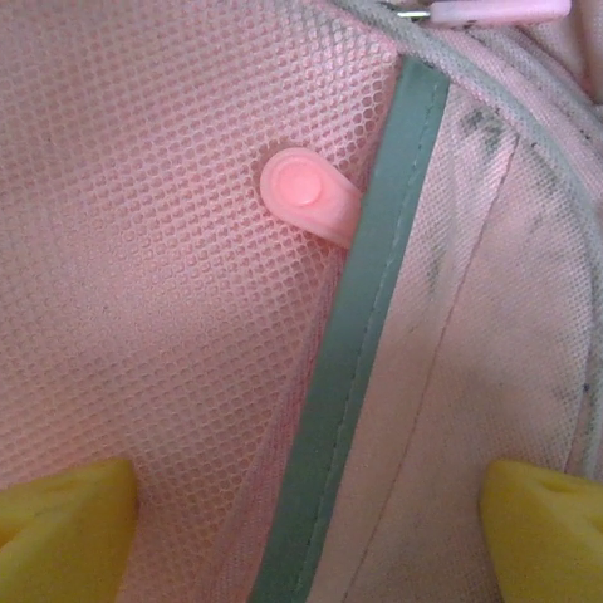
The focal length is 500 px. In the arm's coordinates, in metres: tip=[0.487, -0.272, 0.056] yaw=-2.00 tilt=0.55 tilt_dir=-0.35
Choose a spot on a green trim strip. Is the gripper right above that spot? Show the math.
Green trim strip: pixel (359, 339)
Spot straight below the gripper: (307, 485)
Error right in the picture ~ 0.009 m
Error up in the picture ~ 0.027 m
Picture right, in the arm's axes = (cos(yaw), sin(yaw)) = (cos(-2.00), sin(-2.00)) = (-0.416, -0.909)
Picture up, in the arm's axes = (-sin(yaw), cos(yaw)) = (0.909, -0.416)
Move = error right * picture right + error up * picture up = 0.009 * (-0.416, -0.909) + 0.027 * (0.909, -0.416) = (0.021, -0.019) m
Target = tip + move = (0.487, -0.272) + (0.021, -0.019) = (0.508, -0.291) m
Distance to move = sqrt(0.021**2 + (-0.019)**2) = 0.028 m
Lined up (within 0.02 m)? 0.028 >= 0.02, so no
